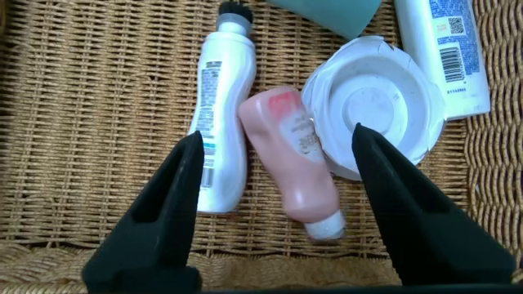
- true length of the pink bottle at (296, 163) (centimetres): 10.9
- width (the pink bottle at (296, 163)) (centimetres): 3.8
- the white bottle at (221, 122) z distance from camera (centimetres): 17.5
